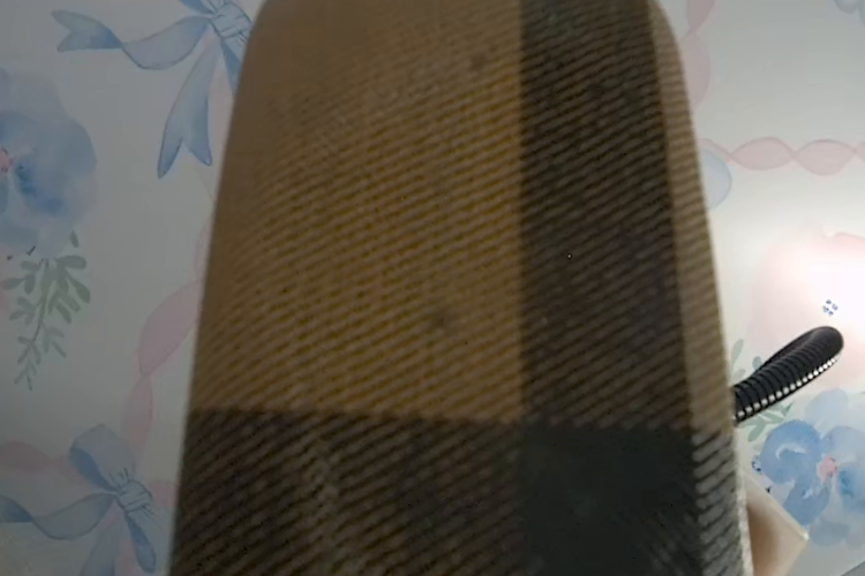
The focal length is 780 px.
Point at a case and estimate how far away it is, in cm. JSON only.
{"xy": [469, 370], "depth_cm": 8.0}
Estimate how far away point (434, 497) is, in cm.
7.5
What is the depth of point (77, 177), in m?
0.677
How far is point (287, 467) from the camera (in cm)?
7.6
